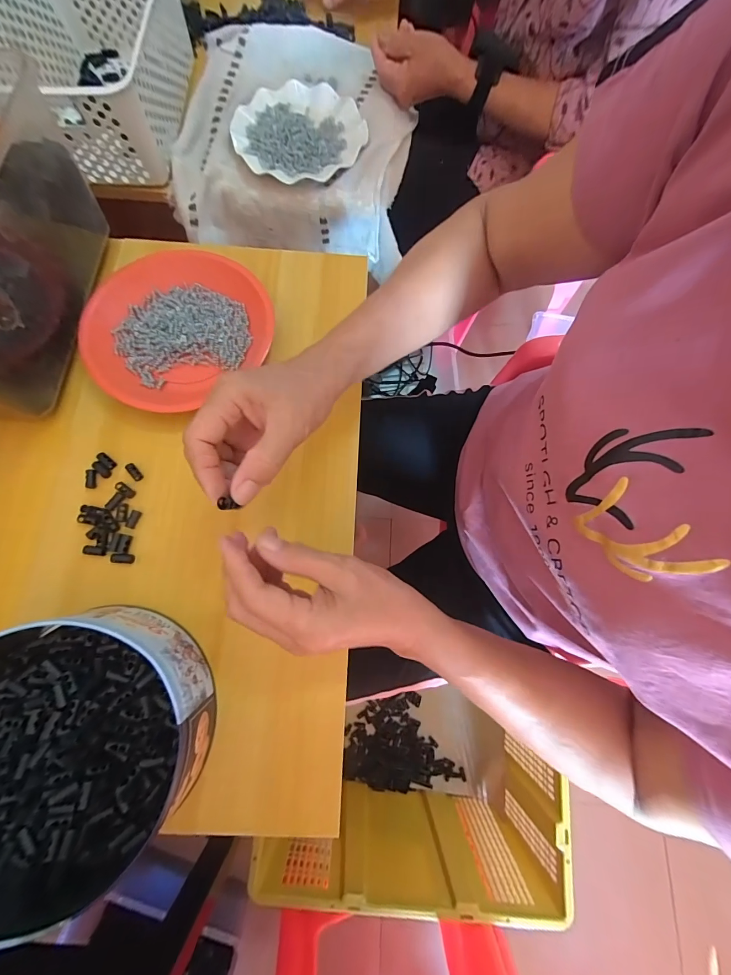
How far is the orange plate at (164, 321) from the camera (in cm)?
38.3
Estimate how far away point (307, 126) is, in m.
0.483
